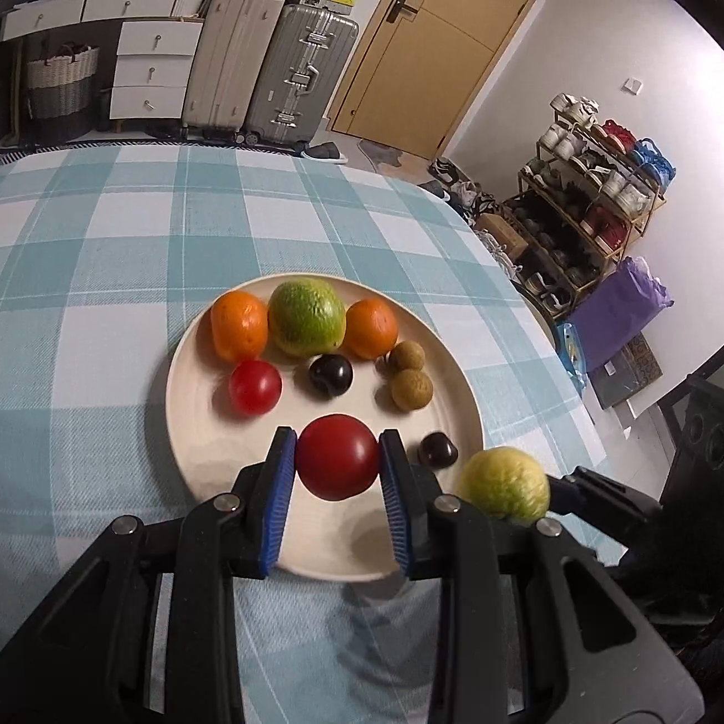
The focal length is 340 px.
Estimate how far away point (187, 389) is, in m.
0.190
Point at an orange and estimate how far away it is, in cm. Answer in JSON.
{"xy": [239, 325], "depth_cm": 19.5}
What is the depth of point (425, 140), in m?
2.413
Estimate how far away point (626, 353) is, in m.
1.292
